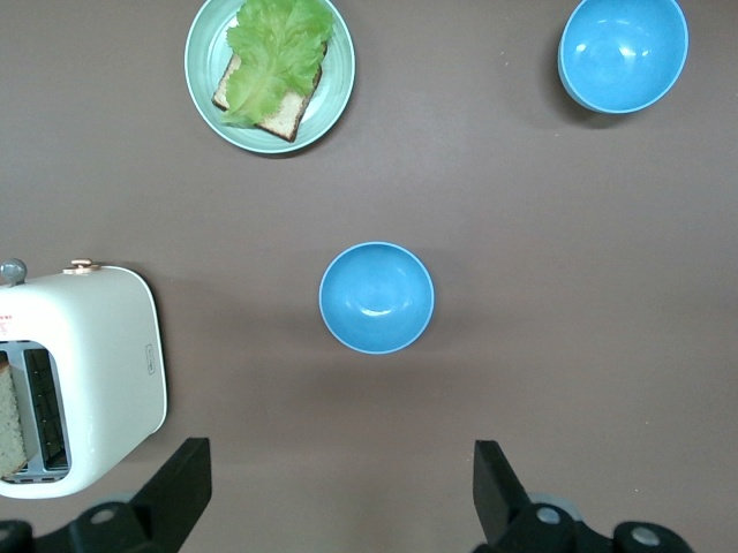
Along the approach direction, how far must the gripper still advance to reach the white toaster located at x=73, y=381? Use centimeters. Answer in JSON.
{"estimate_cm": 25.9}
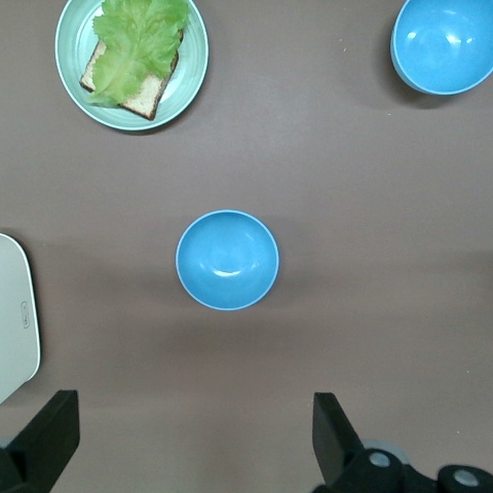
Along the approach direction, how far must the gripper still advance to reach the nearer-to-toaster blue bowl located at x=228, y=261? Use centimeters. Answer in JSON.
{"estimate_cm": 39.9}
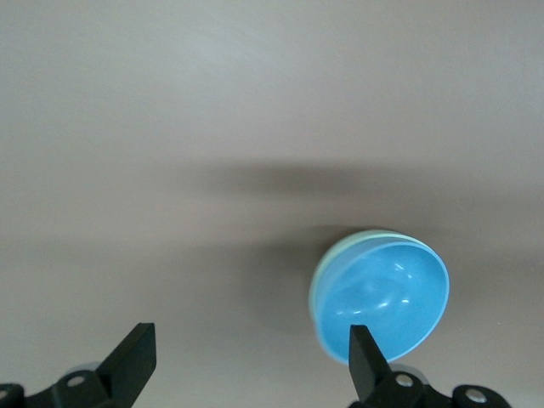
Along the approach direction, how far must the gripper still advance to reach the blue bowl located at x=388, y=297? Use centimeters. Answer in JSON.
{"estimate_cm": 18.3}
